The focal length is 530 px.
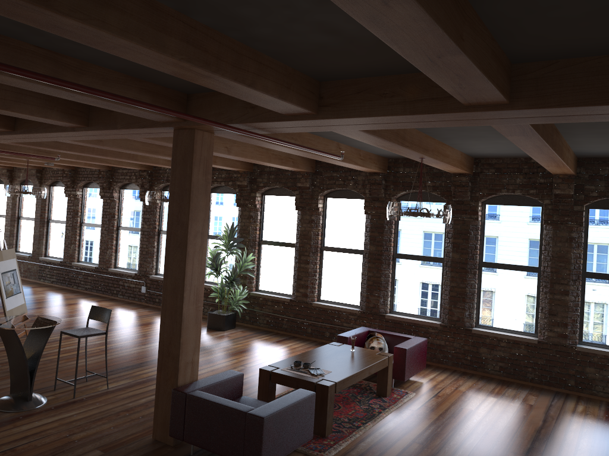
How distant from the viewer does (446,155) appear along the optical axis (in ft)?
23.6

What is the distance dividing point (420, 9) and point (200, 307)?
402 cm

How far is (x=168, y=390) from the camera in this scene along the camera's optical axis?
513 cm

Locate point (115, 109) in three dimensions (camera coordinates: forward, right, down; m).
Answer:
(4.60, -1.65, -0.82)

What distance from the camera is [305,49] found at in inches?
136

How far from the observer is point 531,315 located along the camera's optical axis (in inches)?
315

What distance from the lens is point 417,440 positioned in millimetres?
5565

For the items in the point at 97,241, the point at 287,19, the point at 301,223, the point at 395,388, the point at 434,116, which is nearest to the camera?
the point at 287,19

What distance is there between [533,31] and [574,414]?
5.68 m

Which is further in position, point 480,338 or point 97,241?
point 97,241

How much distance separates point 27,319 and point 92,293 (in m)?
7.59

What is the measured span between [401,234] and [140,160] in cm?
511

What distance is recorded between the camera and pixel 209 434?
4677 mm

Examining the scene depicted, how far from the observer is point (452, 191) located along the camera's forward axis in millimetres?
8398

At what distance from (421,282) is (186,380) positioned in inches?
194

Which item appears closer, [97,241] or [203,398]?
[203,398]

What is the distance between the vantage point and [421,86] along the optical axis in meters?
3.80

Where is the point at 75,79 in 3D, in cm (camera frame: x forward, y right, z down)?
(402, -175, -95)

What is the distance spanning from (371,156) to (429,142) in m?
2.07

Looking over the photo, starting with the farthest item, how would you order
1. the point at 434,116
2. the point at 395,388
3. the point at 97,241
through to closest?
1. the point at 97,241
2. the point at 395,388
3. the point at 434,116

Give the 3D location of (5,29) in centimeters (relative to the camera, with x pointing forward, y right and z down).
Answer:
(343, -194, -114)

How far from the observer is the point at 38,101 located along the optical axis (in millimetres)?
5300

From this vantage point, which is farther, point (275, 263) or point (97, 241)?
point (97, 241)
